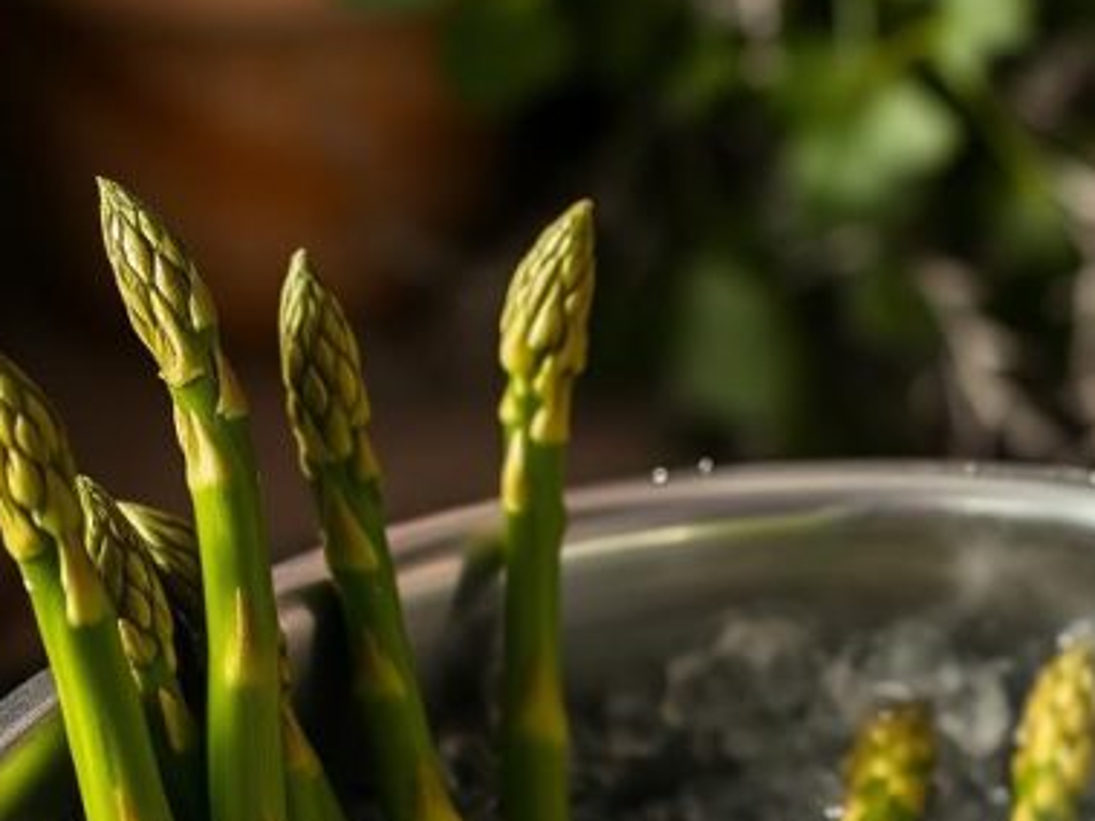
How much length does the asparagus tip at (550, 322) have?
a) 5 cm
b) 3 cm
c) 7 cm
b
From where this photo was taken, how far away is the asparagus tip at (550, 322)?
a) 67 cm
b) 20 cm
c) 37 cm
a
